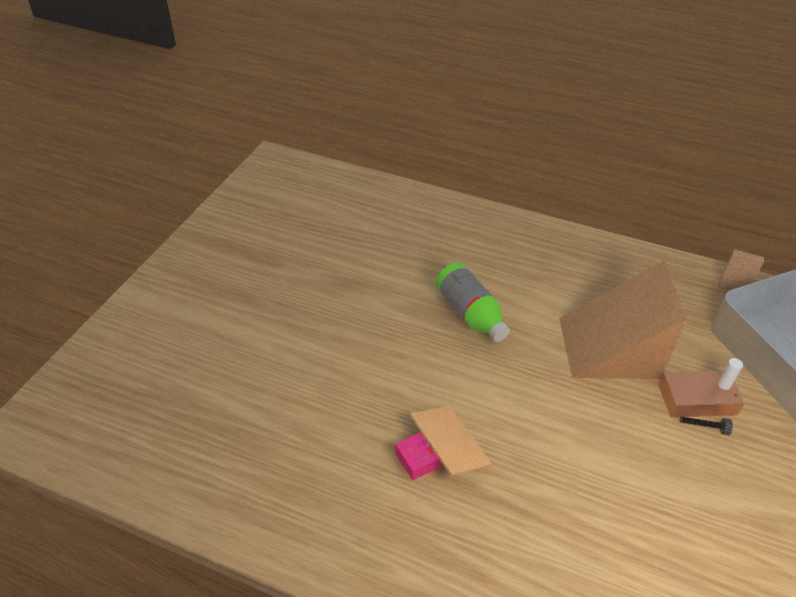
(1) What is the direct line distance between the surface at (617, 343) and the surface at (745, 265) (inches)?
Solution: 12.2
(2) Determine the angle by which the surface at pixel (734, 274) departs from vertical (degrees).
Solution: 0
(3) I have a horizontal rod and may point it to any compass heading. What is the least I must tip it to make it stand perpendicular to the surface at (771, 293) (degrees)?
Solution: 0
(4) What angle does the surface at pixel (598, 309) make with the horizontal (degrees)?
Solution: 44
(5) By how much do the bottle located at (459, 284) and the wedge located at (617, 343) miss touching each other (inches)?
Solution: 3.9
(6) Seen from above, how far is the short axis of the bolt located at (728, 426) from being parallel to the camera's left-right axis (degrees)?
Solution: 81
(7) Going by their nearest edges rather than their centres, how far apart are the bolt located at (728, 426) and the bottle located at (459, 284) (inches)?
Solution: 11.0
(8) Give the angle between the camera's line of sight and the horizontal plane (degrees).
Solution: 46
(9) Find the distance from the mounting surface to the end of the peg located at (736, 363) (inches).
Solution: 2.0
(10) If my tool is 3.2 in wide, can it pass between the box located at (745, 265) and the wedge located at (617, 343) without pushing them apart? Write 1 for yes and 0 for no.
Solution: 1
